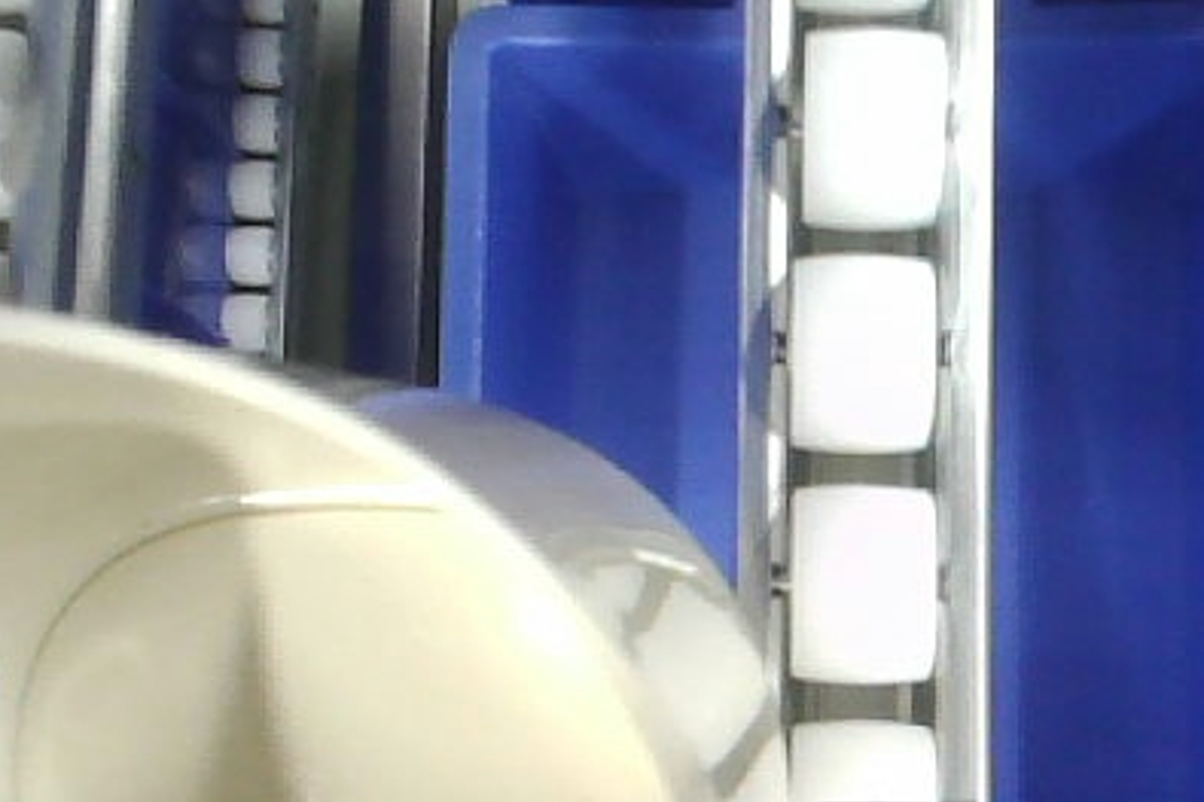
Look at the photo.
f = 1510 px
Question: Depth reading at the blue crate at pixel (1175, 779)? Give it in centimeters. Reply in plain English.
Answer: The camera sees the blue crate at pixel (1175, 779) at a depth of 66.6 cm.

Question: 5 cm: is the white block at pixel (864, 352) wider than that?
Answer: No

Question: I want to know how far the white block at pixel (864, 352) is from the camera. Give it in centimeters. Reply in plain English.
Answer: The white block at pixel (864, 352) is at a depth of 23.5 cm.

